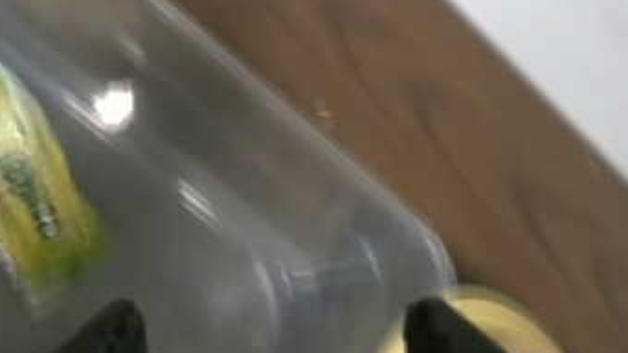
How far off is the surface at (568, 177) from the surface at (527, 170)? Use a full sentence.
A string stretched from the surface at (527, 170) to the surface at (568, 177) would measure 4.7 cm.
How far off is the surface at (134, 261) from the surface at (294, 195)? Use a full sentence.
A string stretched from the surface at (294, 195) to the surface at (134, 261) would measure 7.9 cm.
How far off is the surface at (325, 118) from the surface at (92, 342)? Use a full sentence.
A string stretched from the surface at (92, 342) to the surface at (325, 118) would measure 29.1 cm.
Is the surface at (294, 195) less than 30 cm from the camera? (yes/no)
Yes
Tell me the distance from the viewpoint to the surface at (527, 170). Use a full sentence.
In camera coordinates, the surface at (527, 170) has a depth of 45.0 cm.
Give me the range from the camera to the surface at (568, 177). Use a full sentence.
The distance between the lens and the surface at (568, 177) is 47.6 cm.
